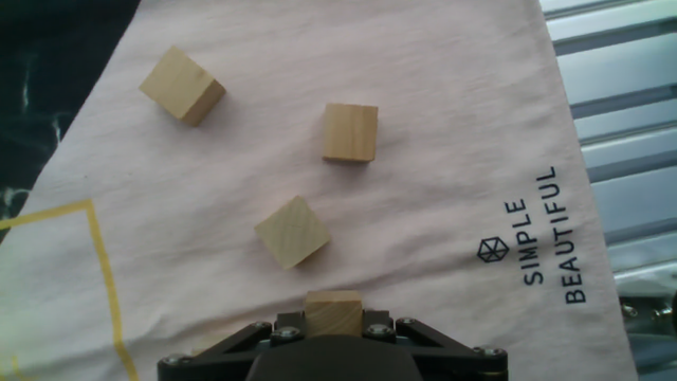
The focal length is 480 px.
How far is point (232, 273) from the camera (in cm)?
28.8
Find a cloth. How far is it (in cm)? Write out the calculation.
Position in the image: (243, 138)
Endpoints: (34, 190), (590, 190)
Size in the image = 590 - 34 = 556 px
Real size: about 33.1 cm
Distance = focal length * real size / size in the image = 480 * 33.1 / 556 = 28.6 cm
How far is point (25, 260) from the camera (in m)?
0.287
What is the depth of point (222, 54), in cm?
28.9
